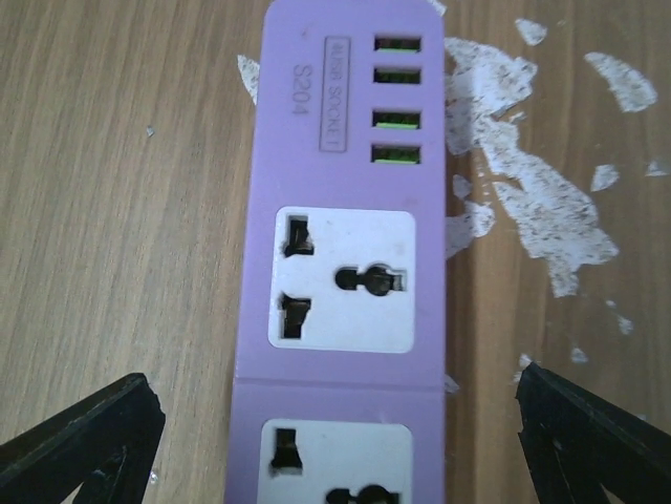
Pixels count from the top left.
The scene depth at the point at [553, 272] is 13cm.
Measured point to point, the point at [570, 62] and the point at [208, 51] are 13cm apart.
Measured from the camera, the point at [641, 64] sits behind the point at [475, 437] by 2cm.
Relative to the point at [276, 205], the point at [469, 247] is further back by 3cm.
Relative to the camera, the point at [208, 51] sits at a depth of 14cm.
